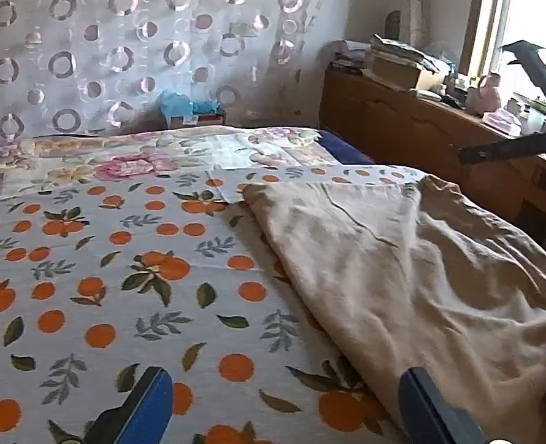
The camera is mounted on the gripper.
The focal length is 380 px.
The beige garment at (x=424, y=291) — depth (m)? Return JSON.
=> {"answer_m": 0.27}
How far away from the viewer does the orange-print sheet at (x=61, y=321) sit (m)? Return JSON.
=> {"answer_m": 0.21}
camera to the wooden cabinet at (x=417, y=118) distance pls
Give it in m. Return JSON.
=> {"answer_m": 1.71}
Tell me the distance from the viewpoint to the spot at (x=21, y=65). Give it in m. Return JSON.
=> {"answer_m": 1.52}
